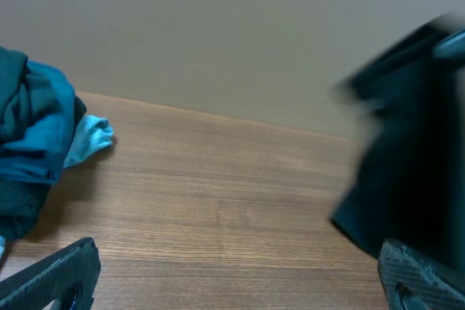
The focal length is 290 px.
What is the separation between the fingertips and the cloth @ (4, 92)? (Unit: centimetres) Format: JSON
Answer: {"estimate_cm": 30.2}
